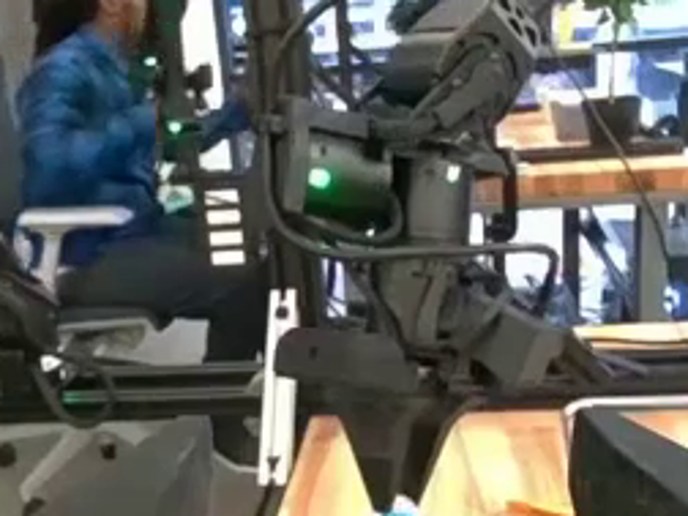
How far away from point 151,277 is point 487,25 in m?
1.517

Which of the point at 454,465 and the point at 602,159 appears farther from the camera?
the point at 602,159

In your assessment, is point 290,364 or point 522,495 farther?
point 522,495

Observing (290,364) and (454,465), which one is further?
(454,465)

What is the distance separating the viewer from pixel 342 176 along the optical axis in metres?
0.474

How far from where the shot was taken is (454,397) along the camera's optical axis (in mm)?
500

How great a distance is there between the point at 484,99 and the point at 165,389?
0.395 metres

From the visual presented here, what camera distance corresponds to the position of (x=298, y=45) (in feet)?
2.085

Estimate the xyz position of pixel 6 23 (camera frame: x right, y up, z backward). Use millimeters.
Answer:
(-1355, 938, -3594)

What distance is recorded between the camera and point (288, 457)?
0.619 meters

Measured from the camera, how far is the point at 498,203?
1.622 meters

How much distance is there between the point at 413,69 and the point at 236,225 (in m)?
1.360

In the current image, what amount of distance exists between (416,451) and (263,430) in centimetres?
16.2

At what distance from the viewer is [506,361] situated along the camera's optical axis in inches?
19.06

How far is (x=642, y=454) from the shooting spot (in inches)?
3.59

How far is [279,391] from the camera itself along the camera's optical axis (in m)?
0.641

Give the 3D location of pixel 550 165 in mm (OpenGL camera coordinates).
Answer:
(387, 173, -1705)

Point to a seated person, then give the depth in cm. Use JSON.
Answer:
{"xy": [99, 113], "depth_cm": 198.9}
